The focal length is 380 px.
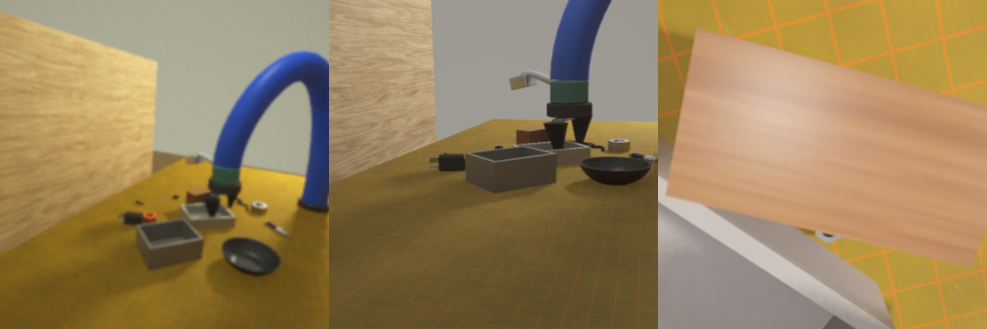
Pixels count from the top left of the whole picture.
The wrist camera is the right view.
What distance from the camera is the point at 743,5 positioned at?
120 mm

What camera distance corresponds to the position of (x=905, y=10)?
124 millimetres

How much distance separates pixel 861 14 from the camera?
0.123 metres

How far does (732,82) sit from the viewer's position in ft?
0.248

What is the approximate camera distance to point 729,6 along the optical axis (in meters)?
0.119

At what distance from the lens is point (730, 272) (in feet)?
0.451

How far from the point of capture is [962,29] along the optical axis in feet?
0.416

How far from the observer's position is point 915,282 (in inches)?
5.80

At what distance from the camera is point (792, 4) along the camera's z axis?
121mm
